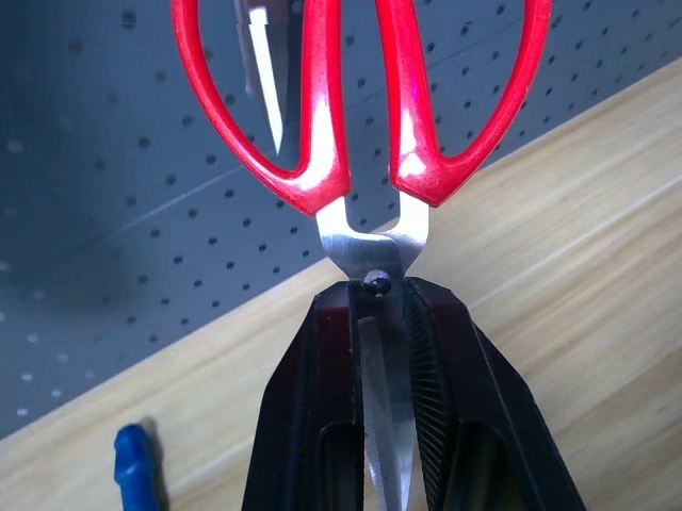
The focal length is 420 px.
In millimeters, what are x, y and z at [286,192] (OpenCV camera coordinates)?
(-11, -15, 92)

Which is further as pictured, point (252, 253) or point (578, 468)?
point (252, 253)

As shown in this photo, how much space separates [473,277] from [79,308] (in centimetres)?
24.5

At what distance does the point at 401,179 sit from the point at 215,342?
0.243 m

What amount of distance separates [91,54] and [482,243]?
9.64 inches

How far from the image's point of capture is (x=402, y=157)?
0.297 feet

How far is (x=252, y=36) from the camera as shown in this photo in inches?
6.59

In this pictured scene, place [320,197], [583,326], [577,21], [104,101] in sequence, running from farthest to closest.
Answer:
[577,21]
[583,326]
[104,101]
[320,197]

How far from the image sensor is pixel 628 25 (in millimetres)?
304

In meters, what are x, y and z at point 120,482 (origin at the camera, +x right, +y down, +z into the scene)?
(-0.117, 0.121, 0.225)

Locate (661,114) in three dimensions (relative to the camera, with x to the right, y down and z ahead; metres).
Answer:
(0.255, -0.114, 0.325)

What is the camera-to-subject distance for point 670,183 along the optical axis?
27.7 cm

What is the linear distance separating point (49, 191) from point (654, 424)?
12.20 inches

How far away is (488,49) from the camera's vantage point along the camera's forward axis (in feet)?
0.853

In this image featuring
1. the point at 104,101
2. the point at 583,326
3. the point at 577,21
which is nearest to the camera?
the point at 104,101

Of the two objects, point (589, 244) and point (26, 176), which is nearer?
point (26, 176)

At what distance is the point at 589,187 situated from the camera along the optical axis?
11.57 inches

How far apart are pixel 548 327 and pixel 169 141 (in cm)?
23.0

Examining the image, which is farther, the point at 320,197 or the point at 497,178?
the point at 497,178

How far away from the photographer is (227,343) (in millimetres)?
295

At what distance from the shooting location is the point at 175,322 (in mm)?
288

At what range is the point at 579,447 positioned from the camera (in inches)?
7.71

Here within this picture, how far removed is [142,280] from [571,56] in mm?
333
